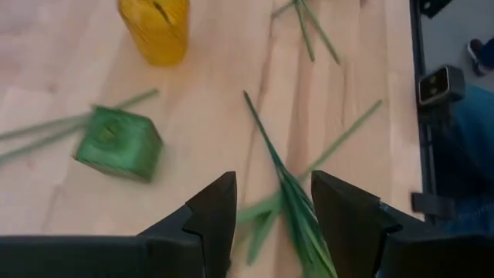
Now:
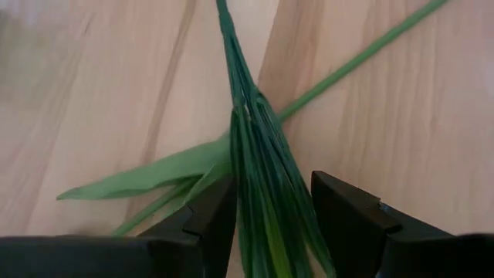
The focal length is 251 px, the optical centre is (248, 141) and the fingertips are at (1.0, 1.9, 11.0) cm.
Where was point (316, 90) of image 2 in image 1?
[312, 167]
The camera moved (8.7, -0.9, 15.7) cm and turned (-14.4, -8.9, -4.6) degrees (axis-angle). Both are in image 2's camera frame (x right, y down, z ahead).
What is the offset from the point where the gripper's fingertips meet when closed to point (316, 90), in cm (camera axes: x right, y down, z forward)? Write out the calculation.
In image 1: (312, 167)
Lens distortion: small
Without the rotation = (312, 167) rotated by (14.4, 8.9, 4.6) degrees = (356, 110)
Shift in x = 356 - 316 = 40 px
Pixels from centre = 356 - 248 = 108 px
Depth = (focal length * move right - pixels from centre * move ahead) / shift = (251 * 8.7 - 108 * 15.7) / 40 = (2183.7 - 1695.6) / 40 = 488.1 / 40 = 12.2 cm
Right of the camera = (x - centre x) * depth / focal length = (316 - 248) * 12.2 / 251 = 3.3 cm
Down from the camera = (y - centre y) * depth / focal length = (90 - 141) * 12.2 / 251 = -2.5 cm
Offset = (right, down, depth) - fingertips = (3.3, -2.5, 12.2) - (1.0, 1.9, 11.0) = (2.3, -4.4, 1.2) cm
Would closing now pinch that exact spot? no
